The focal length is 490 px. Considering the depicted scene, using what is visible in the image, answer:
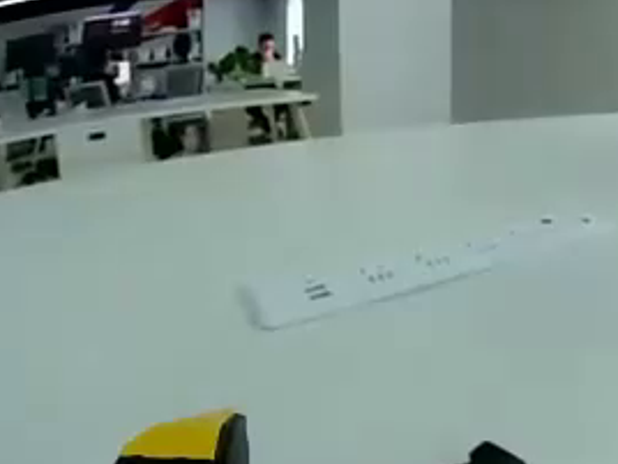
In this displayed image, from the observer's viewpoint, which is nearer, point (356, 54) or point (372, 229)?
point (372, 229)

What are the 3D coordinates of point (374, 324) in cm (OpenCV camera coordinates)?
(3.4, 4.9, 25.8)

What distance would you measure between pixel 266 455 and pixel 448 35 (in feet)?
10.40

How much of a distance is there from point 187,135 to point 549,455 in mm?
3471

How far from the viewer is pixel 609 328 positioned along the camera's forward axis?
0.702 ft

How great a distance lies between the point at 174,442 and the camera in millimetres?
98

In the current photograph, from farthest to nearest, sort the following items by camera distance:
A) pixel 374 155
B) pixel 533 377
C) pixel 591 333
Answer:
pixel 374 155, pixel 591 333, pixel 533 377

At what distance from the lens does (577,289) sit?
0.842ft

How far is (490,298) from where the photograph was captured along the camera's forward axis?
0.26 meters

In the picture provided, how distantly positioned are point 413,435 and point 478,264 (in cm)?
16.5

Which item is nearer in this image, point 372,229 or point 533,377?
point 533,377

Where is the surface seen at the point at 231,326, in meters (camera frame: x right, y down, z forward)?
(-0.045, 0.053, 0.273)

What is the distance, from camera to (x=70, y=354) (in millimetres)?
257

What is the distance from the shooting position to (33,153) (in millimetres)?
2674

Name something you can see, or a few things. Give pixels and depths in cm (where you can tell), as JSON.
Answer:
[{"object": "long white power strip", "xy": [416, 271], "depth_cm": 31.1}, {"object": "white table", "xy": [40, 349]}]

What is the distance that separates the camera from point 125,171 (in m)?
0.75

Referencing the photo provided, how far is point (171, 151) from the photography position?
11.081ft

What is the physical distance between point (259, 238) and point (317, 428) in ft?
0.76
